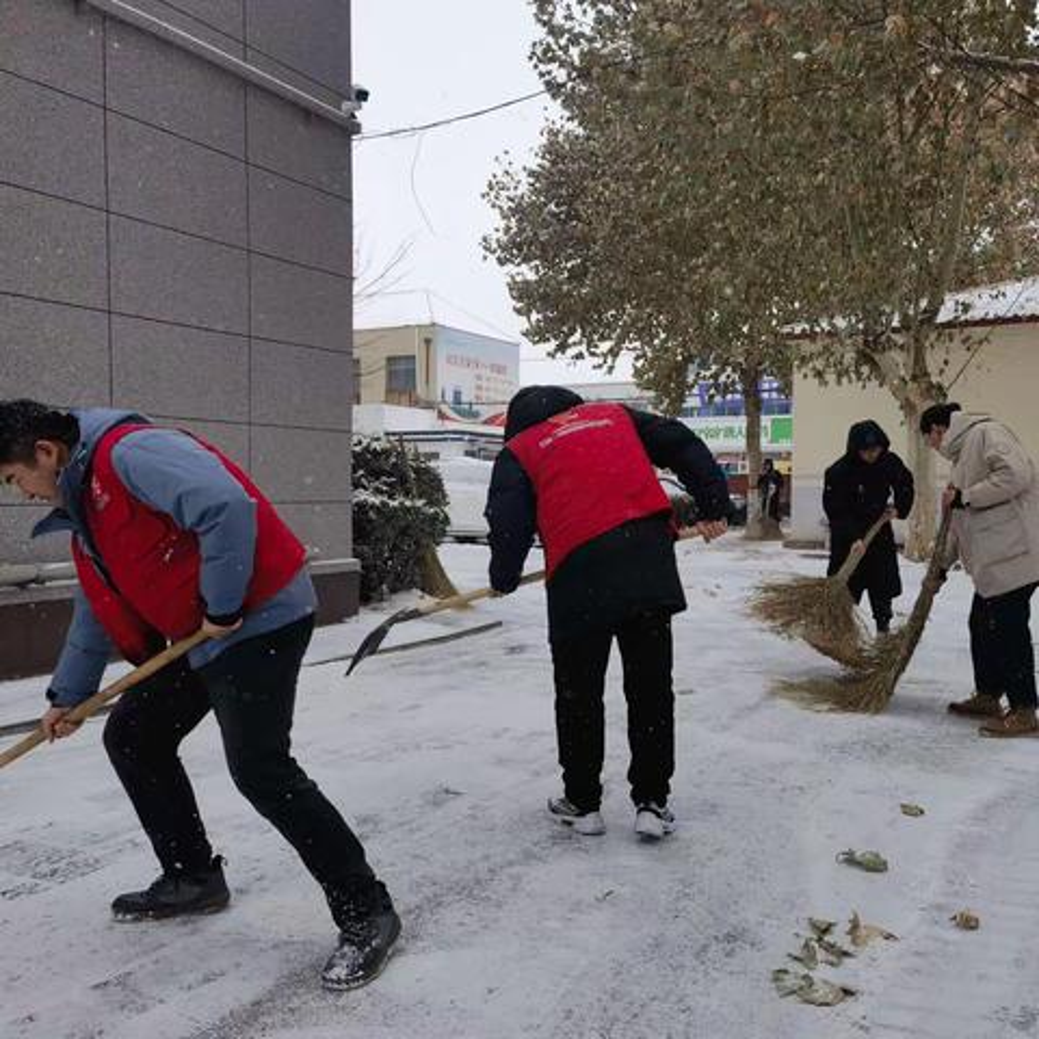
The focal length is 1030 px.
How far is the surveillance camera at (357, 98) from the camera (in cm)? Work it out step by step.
Opposite edges: (363, 86), (348, 116)
Real size ≈ 29.2 cm
Size in pixels = √((363 − 348)² + (116 − 86)²) = 34 px
Depth = focal length × real size / size in pixels = 1030 × 29.2 / 34 = 884.6 cm
